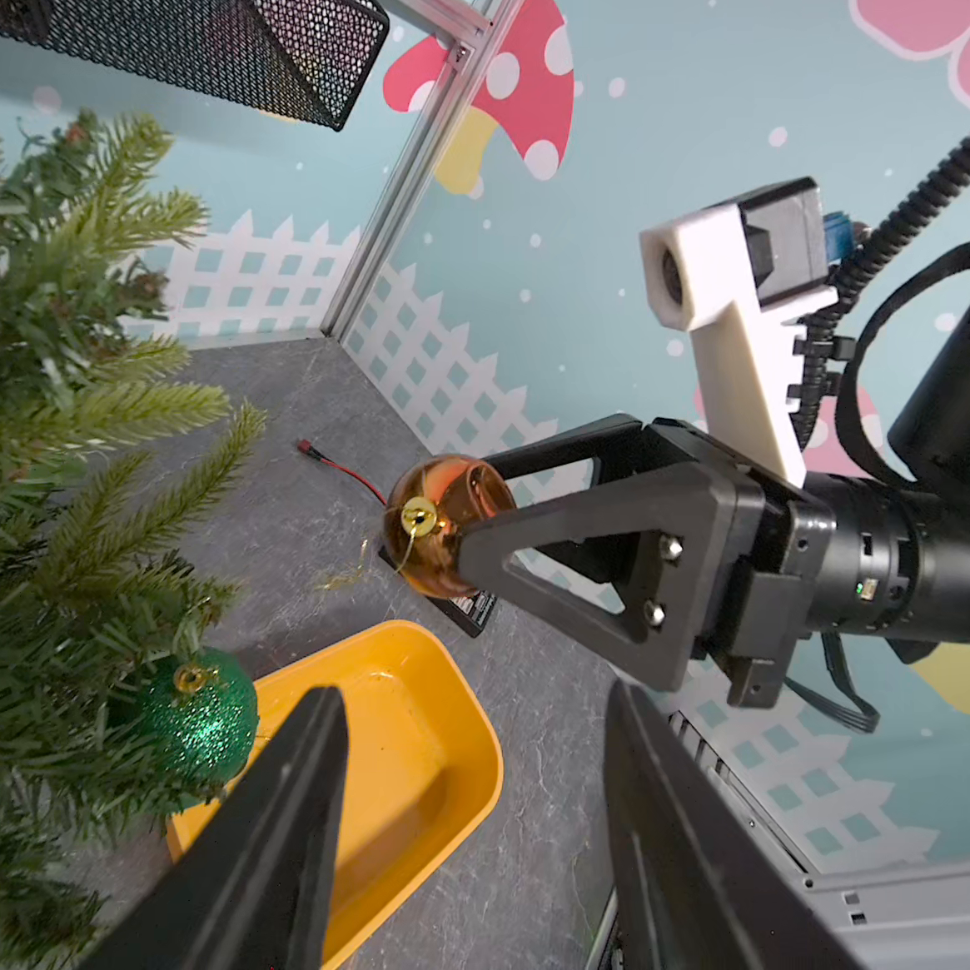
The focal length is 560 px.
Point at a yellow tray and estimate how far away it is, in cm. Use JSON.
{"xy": [424, 780], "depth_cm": 48.9}
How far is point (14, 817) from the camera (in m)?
0.175
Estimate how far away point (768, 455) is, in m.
0.188
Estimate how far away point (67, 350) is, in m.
0.128
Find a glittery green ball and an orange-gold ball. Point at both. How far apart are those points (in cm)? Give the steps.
Glittery green ball: at (196, 701), depth ≈ 21.0 cm
Orange-gold ball: at (452, 493), depth ≈ 19.0 cm
Offset across the image ≈ 12.2 cm
Depth offset = 21.0 - 19.0 = 2.0 cm
Distance = √(offset across the image² + depth offset²) = √(12.2² + 2.0²) = 12.4 cm
